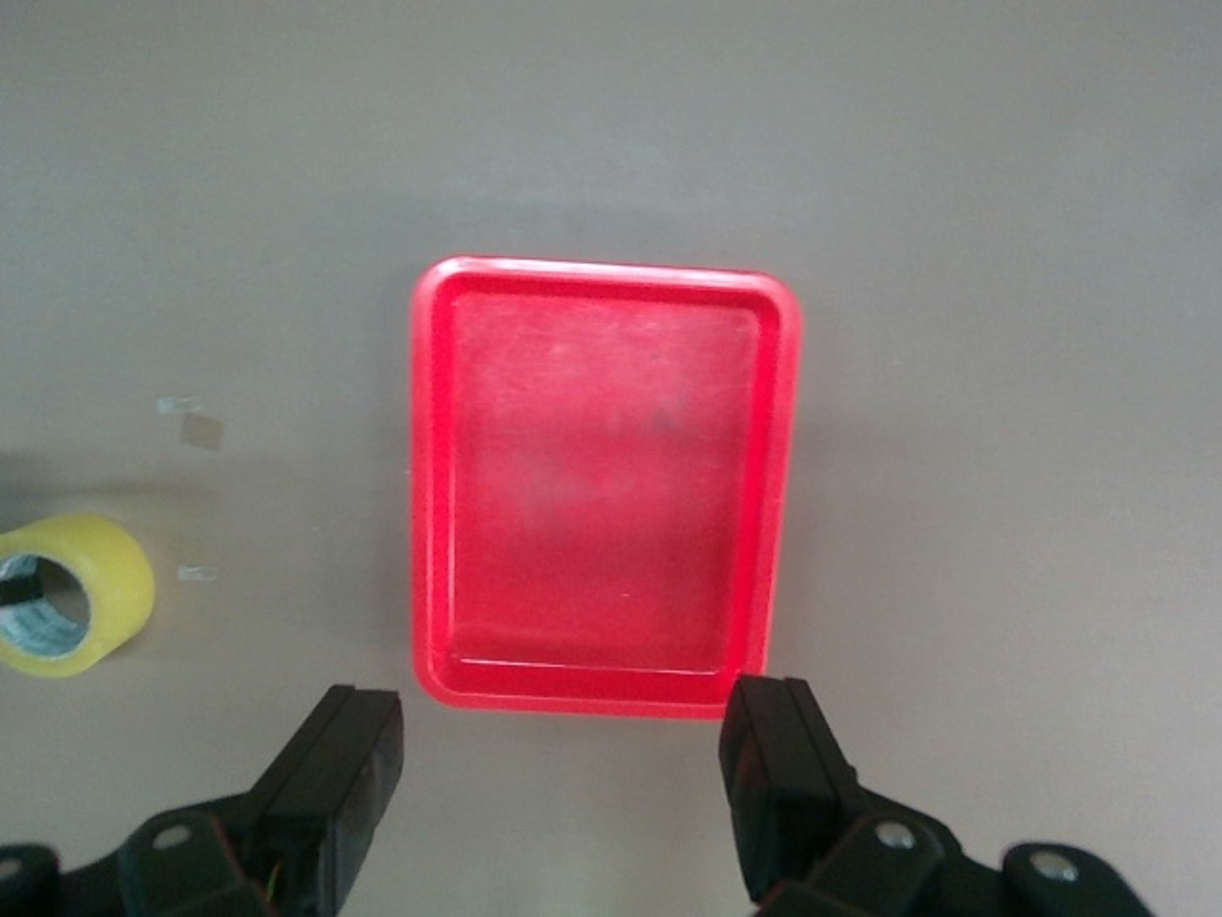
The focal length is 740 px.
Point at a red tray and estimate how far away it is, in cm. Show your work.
Position in the image: (604, 405)
Endpoints: (583, 711), (609, 267)
Size in the image = √((609 − 583)² + (711 − 267)²) = 445 px
Physical size ≈ 32.7 cm
Distance from the camera = focal length × physical size ÷ size in the image = 740 × 32.7 ÷ 445 = 54.4 cm
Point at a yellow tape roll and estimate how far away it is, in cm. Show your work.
Position in the image: (73, 572)
Endpoints: (77, 514), (77, 671)
Size in the image = 671 − 514 = 157 px
Physical size ≈ 11.4 cm
Distance from the camera = focal length × physical size ÷ size in the image = 740 × 11.4 ÷ 157 = 53.7 cm
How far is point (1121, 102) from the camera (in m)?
0.498
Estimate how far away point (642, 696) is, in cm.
56.6
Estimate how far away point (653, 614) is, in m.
0.575
